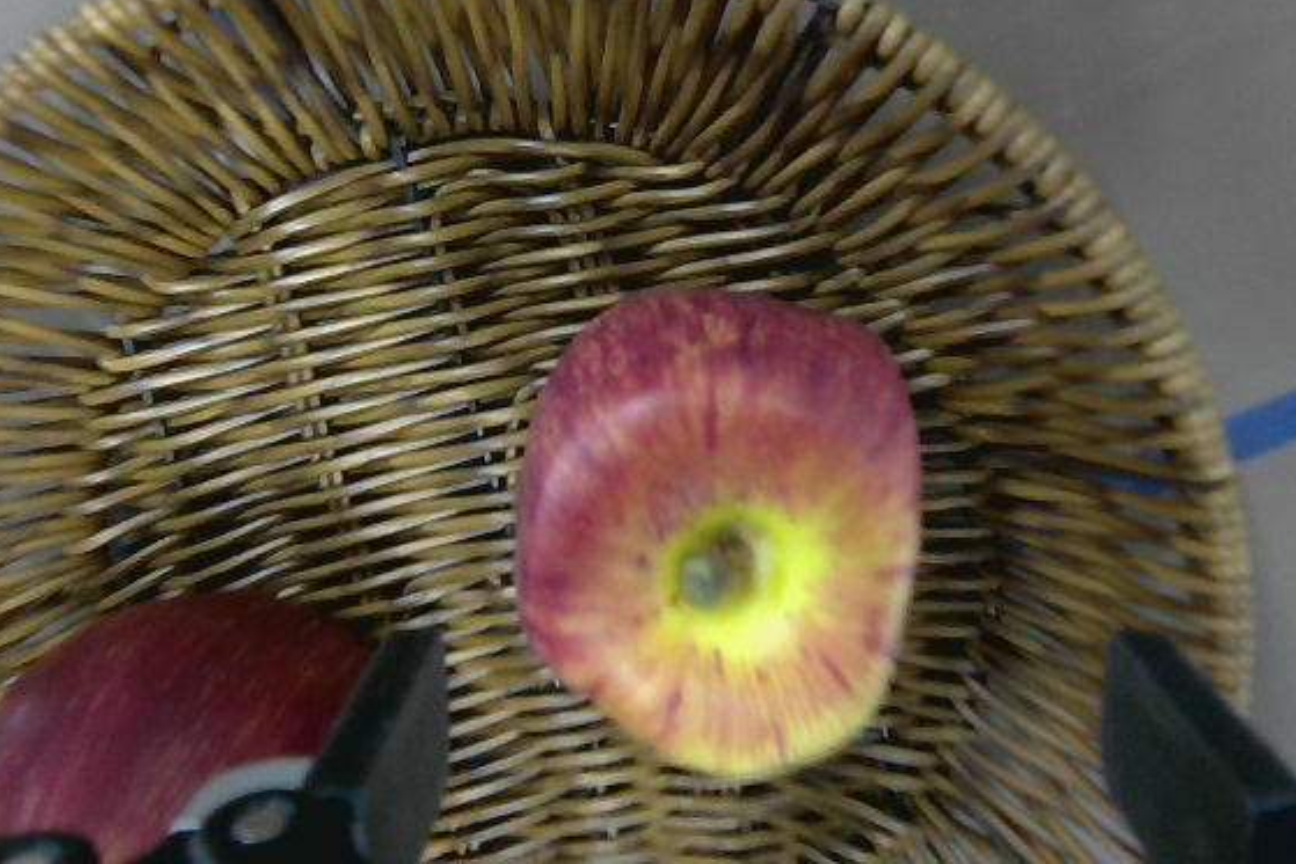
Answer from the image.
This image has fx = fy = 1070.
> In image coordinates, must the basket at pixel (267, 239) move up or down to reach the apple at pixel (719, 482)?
Down
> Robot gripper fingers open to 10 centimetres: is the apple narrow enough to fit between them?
Yes
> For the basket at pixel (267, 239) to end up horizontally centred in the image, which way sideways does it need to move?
Right
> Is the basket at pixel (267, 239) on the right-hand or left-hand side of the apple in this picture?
Left
